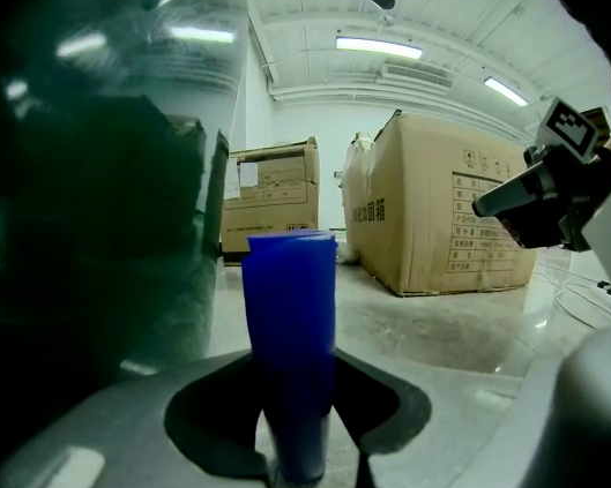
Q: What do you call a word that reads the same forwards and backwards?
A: A palindrome.
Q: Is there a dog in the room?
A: No, there isn't.
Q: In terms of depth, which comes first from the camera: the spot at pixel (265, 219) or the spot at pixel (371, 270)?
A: spot at pixel (371, 270)
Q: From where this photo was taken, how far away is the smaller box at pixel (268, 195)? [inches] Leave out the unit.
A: 27.6
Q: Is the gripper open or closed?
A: The gripper is closed around an object.
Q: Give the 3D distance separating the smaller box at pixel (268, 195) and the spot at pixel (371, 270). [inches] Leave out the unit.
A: 19.3
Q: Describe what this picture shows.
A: A gripper holds a blue, cup-like object in a bright indoor space with large cardboard boxes on a shiny floor and part of another robotic device on the right.
